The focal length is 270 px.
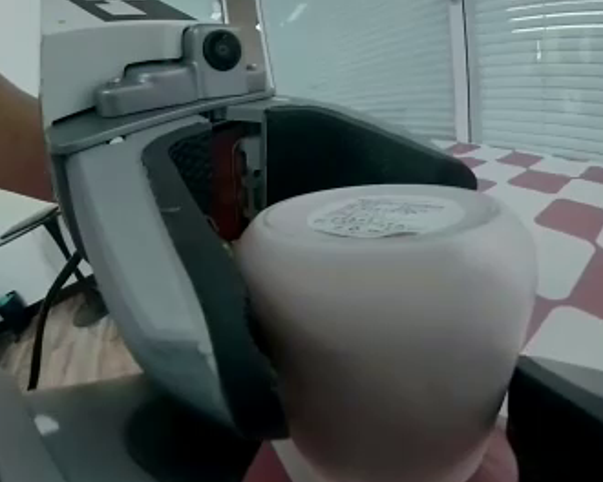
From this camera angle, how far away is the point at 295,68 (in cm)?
110.8

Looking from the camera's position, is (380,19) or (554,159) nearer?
(554,159)

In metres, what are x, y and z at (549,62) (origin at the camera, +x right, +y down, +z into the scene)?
(0.400, -0.313, 0.292)

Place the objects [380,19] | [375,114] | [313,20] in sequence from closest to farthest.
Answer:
[380,19] → [375,114] → [313,20]

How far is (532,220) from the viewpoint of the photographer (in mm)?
196

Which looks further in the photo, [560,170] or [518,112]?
[518,112]

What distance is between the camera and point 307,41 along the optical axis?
93.7cm

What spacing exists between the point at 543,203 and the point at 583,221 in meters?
0.053

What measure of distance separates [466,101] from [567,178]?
29.4cm

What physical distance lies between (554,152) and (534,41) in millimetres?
212

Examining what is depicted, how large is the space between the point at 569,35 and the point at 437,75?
0.976 ft

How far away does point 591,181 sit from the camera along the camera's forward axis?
0.217 m

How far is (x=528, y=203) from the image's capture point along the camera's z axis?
222mm

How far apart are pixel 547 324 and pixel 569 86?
1.517 feet

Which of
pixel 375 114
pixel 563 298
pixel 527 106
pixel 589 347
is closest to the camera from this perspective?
pixel 589 347

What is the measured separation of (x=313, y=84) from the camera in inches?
40.33

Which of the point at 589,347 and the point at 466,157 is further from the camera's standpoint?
the point at 466,157

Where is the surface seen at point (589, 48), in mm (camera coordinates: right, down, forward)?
(425, -313, 221)

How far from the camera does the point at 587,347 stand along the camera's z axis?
87 millimetres

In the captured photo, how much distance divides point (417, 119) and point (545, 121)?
0.326 m

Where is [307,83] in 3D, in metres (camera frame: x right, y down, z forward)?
(-0.002, -0.639, 1.053)

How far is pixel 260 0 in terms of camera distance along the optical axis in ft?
3.825

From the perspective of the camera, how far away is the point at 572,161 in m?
0.280
